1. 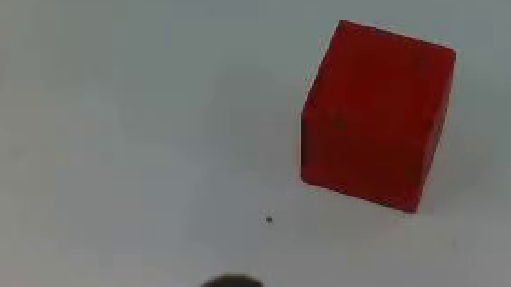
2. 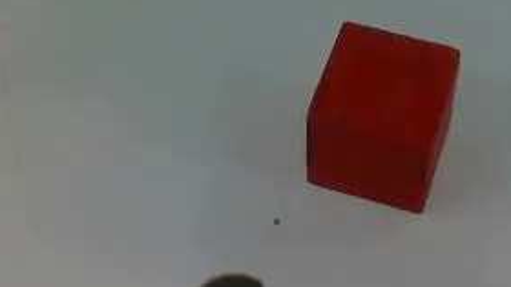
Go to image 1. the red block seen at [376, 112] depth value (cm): 41.0
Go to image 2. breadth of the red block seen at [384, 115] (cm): 5.2
